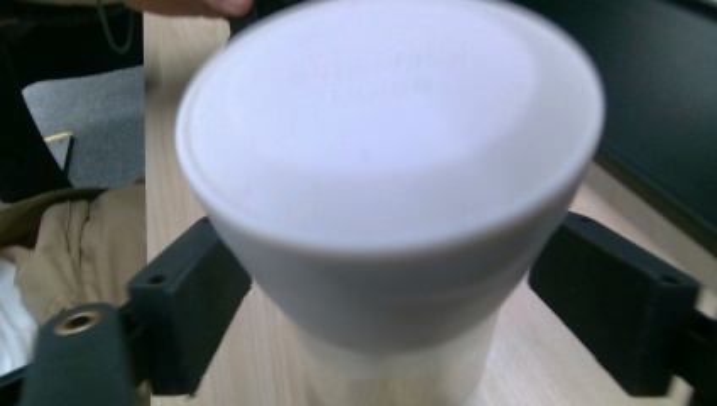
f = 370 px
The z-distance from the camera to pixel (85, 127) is 51.9 in.
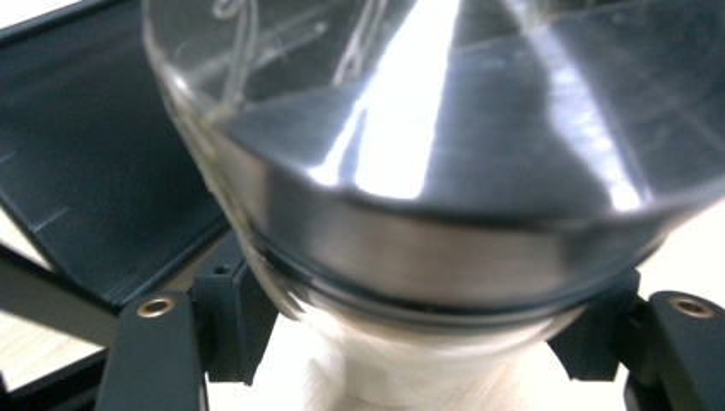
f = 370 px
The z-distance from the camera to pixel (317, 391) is 7.5 in.
